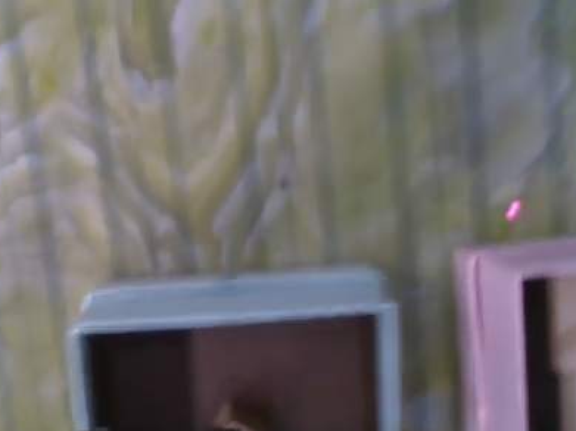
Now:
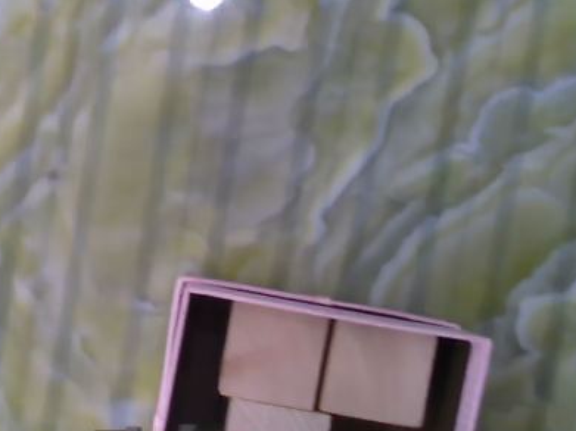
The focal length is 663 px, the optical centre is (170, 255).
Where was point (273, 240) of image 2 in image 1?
[544, 182]
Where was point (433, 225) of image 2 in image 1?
out of view
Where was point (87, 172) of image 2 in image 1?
[321, 169]
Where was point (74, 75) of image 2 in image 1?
[280, 71]
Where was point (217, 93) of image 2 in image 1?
[442, 42]
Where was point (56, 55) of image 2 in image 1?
[256, 55]
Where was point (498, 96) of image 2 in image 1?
out of view
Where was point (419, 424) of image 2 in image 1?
out of view
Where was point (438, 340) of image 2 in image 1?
out of view
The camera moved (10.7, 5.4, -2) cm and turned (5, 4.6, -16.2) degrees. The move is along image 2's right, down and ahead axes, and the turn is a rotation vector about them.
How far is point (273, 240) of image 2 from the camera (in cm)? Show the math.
Same point in image 1: (544, 182)
Lens distortion: small
With the camera's turn undone = (544, 182) rotated by (-5, -4.6, 16.2) degrees = (475, 337)
Parallax in x = 475 - 273 = 202 px
Pixels from centre = 475 - 170 = 305 px
Depth = (focal length * move right - pixels from centre * move ahead) / parallax = (663 * 10.7 - 305 * (-2)) / 202 = (7094.1 - (-610)) / 202 = 7704.1 / 202 = 38.1 cm
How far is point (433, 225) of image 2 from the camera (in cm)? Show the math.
Same point in image 1: out of view, so can't triangulate
Depth by eye: about 38.3 cm
